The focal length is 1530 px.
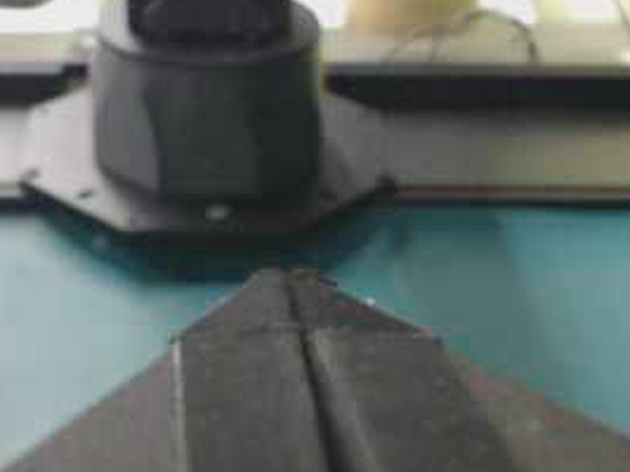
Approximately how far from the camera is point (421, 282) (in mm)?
569

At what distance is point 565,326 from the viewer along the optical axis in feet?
1.797

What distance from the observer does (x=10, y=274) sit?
585 mm

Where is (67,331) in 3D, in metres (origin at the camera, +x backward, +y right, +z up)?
(-0.550, -0.090, -0.035)

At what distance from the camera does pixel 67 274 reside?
0.586 metres

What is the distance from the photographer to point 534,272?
0.579 m

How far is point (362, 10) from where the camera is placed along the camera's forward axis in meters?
0.905

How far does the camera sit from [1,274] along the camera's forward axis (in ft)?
1.917

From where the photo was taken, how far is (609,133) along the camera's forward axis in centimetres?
69.7

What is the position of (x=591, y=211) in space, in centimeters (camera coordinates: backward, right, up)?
(-62.5, 11.0, 1.0)

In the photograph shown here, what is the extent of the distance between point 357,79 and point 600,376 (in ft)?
0.799

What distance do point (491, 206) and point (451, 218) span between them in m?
0.021

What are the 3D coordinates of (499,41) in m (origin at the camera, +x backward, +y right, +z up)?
(-0.905, 0.106, 0.113)

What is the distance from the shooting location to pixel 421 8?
0.893 meters
